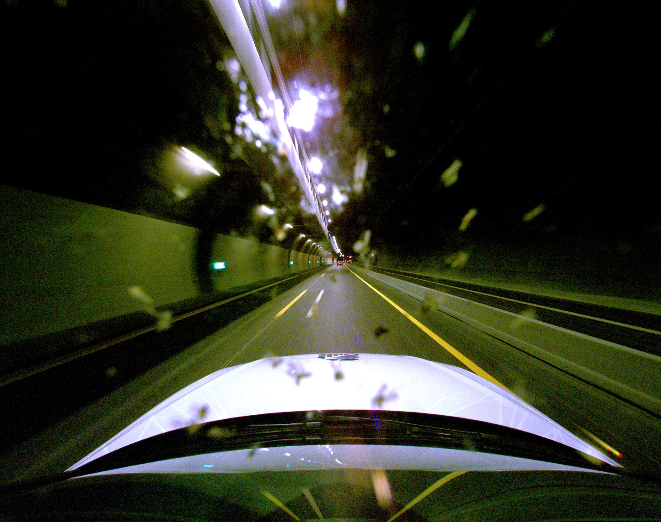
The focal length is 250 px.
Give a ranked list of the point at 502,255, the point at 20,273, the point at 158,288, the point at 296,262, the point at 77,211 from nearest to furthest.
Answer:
the point at 20,273
the point at 77,211
the point at 158,288
the point at 502,255
the point at 296,262

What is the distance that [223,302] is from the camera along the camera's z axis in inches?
376

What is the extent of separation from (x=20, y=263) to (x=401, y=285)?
11.9 m

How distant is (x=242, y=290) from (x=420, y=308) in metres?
9.05

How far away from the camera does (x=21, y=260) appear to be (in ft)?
16.5

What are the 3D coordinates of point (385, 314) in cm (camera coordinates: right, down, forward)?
(144, 152, 697)

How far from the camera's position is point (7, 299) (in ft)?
15.7

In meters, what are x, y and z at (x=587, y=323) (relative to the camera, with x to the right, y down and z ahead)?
(5.80, 1.45, 5.68)

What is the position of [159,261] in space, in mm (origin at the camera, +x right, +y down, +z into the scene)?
(-6327, 76, 8892)

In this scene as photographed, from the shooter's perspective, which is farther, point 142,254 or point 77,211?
point 142,254

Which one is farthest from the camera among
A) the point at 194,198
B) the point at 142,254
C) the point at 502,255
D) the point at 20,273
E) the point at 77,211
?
the point at 502,255

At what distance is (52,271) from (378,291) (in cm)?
1078

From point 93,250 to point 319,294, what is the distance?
7.63 m

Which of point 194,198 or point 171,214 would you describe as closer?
point 171,214

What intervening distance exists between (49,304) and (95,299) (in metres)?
1.03

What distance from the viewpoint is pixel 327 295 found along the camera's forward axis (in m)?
10.9

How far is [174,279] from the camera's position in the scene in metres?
9.62

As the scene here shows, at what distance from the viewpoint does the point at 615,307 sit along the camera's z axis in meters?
7.56

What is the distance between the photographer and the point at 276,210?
59.6 ft

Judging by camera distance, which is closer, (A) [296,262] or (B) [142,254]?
(B) [142,254]

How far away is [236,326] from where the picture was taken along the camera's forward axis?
594 centimetres

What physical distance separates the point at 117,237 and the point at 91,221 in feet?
2.93

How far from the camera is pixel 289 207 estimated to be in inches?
646
